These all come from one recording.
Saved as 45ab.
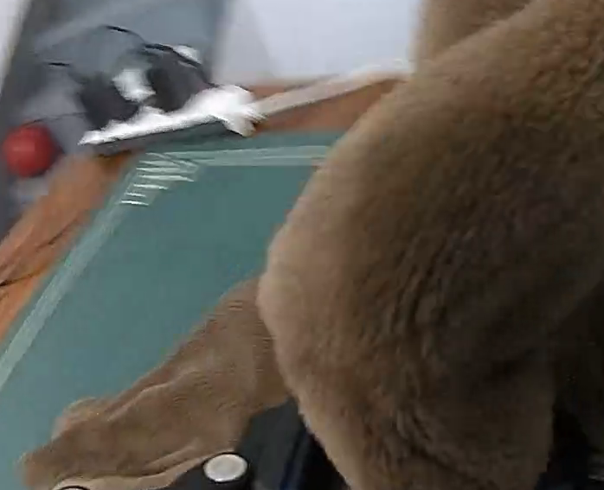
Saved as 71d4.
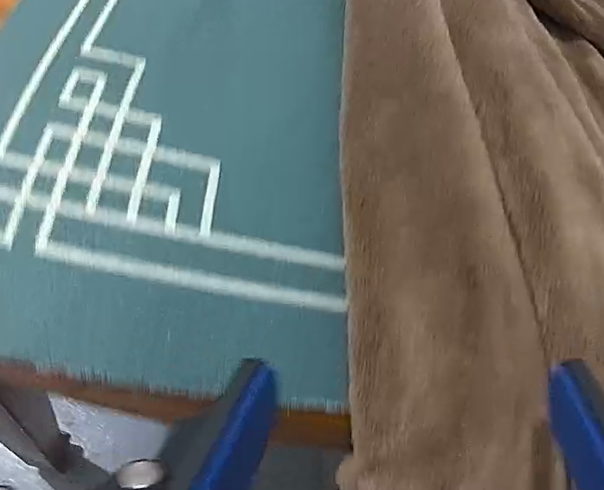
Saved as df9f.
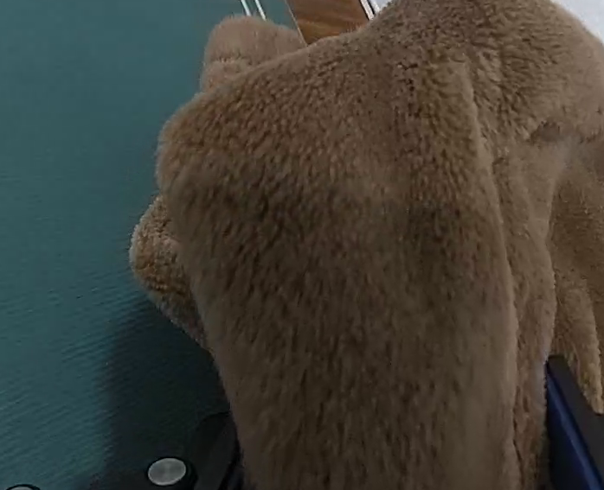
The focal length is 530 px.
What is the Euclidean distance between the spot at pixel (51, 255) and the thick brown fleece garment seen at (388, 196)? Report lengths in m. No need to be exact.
approximately 0.13 m
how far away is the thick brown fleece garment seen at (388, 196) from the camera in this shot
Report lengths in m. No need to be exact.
approximately 0.08 m
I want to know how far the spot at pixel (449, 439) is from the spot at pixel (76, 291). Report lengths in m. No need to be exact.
approximately 0.14 m
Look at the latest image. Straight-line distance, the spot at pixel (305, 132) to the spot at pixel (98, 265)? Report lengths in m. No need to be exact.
approximately 0.12 m
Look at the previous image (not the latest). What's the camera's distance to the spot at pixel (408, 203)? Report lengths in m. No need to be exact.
approximately 0.16 m
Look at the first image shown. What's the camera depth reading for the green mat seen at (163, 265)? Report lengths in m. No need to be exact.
approximately 0.48 m
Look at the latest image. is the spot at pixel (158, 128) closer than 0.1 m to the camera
nope
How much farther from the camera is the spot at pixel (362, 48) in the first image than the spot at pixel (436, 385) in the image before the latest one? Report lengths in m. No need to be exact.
1.38 m
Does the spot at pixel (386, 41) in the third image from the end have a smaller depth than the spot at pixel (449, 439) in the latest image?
nope
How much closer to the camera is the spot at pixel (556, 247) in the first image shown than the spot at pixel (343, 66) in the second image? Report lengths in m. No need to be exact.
0.16 m
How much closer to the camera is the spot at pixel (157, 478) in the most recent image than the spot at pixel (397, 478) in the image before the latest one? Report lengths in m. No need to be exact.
0.04 m
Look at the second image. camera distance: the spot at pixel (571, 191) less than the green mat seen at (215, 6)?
yep
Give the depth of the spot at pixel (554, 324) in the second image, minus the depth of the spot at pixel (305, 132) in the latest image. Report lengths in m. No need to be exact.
0.06 m
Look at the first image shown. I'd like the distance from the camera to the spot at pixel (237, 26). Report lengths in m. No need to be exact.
approximately 1.55 m
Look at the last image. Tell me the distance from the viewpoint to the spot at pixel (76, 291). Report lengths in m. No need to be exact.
approximately 0.17 m
